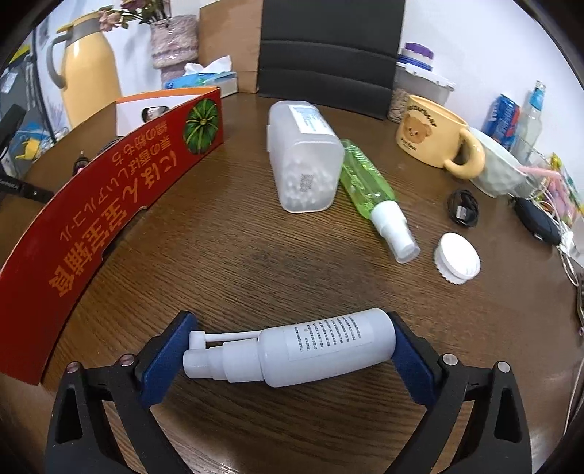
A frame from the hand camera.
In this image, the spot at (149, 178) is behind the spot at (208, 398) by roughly 6.4 cm.
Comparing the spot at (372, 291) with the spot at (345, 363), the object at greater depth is the spot at (372, 291).
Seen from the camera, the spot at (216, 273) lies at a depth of 13.3 cm.
